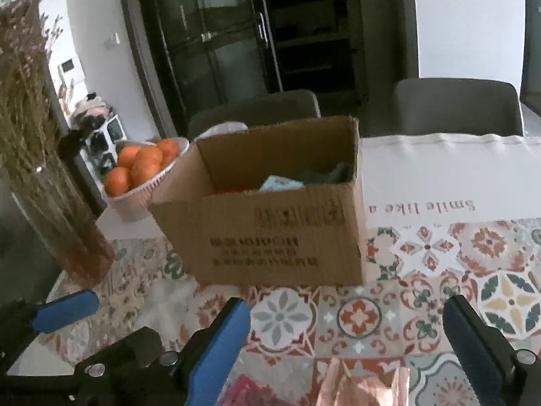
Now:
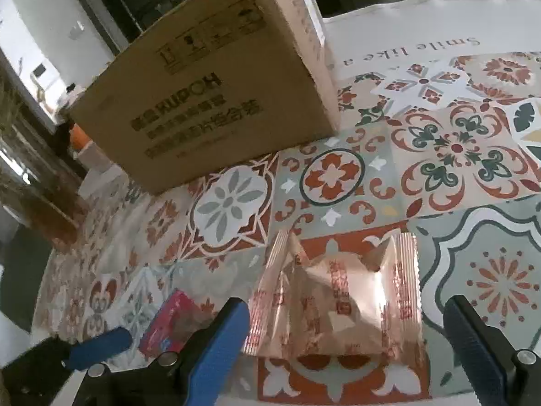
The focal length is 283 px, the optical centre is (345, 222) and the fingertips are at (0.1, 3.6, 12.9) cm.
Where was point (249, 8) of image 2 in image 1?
[336, 210]
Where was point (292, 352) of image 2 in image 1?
out of view
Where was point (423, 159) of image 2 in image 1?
[418, 316]
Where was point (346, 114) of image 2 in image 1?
[370, 266]
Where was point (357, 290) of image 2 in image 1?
[380, 396]
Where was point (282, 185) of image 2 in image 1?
[323, 316]
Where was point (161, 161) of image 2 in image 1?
[223, 268]
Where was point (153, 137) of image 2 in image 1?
[225, 254]
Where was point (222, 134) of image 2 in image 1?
[284, 268]
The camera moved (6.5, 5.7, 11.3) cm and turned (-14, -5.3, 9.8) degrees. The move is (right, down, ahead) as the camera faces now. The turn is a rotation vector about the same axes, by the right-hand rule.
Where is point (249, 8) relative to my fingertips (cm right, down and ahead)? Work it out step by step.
Same point in image 1: (336, 210)
Lens distortion: too large to triangulate
Estimated depth ≈ 12.5 cm
Right of the camera ≈ -5.7 cm
Down from the camera ≈ -12.8 cm
From the fingertips = (right, down, depth) - fingertips = (-5.7, -12.8, 12.5) - (0.1, 3.6, 12.9) = (-5.8, -16.4, -0.4) cm
Would closing now pinch that exact spot? no
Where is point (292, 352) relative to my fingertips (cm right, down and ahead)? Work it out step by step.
Same point in image 1: out of view, so can't triangulate
Estimated depth ≈ 12.0 cm
Right of the camera ≈ -2.5 cm
Down from the camera ≈ 6.0 cm
From the fingertips = (right, down, depth) - fingertips = (-2.5, 6.0, 12.0) - (0.1, 3.6, 12.9) = (-2.6, 2.4, -0.9) cm
Would closing now pinch that exact spot? no
